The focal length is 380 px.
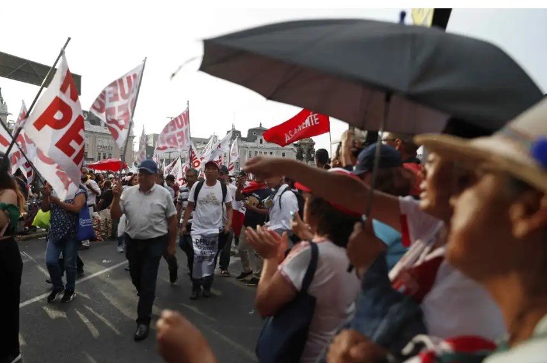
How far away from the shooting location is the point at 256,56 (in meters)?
1.74

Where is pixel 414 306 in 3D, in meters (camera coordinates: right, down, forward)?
(0.40, 0.36, 1.10)

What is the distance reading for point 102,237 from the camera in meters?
9.99

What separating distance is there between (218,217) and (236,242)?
3054mm

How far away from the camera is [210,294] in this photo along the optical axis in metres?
5.52

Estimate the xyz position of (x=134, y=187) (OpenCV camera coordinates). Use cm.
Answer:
(-166, 7, 453)

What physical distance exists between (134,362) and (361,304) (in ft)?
10.1

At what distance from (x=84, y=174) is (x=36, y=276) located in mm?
1875

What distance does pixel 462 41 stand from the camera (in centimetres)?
119

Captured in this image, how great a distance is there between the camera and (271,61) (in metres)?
1.79

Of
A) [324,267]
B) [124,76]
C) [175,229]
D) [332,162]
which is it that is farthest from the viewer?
[124,76]

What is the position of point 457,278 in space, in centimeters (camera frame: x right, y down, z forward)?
(53, 28, 110)

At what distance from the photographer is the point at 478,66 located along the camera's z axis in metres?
1.10

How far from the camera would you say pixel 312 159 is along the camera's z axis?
14.4m

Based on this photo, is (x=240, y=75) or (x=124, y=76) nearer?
(x=240, y=75)

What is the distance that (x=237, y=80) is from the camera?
73.5 inches

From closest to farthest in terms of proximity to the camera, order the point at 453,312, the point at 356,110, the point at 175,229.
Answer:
the point at 453,312 → the point at 356,110 → the point at 175,229

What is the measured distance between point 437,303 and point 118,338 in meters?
3.79

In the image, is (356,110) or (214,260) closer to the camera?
(356,110)

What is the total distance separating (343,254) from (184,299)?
13.4 feet

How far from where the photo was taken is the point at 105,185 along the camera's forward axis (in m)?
12.3

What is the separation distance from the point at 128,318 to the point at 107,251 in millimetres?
4421
